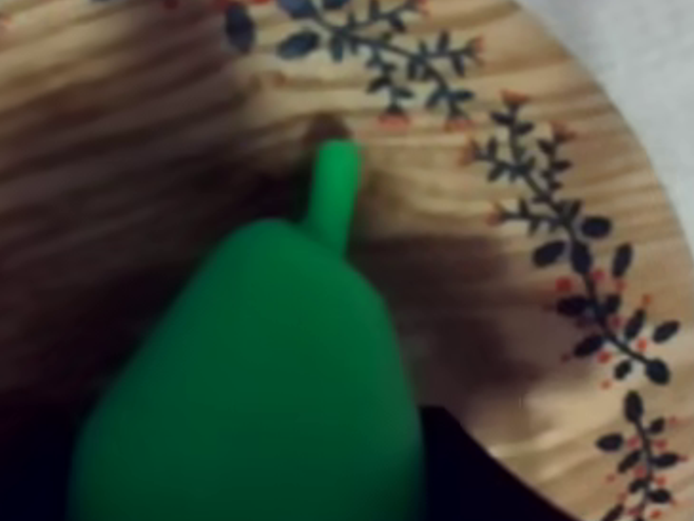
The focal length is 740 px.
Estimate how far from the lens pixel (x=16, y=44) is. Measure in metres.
Depth: 0.109 metres.

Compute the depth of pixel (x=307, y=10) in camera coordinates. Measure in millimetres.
Somewhere near 119 millimetres.

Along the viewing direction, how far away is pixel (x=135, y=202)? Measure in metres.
Looks like 0.124 metres.

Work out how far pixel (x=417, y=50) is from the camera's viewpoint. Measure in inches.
I'd estimate 4.9 inches.

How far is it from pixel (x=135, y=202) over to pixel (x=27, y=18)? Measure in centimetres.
About 3.7 centimetres, straight-line.

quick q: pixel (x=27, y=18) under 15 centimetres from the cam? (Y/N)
Y.

